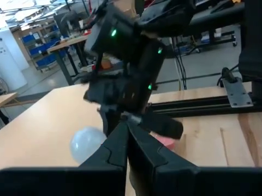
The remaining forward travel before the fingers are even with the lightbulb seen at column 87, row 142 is 15.4 cm.
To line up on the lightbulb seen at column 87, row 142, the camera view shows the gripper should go down.
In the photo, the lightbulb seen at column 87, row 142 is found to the left of the gripper.
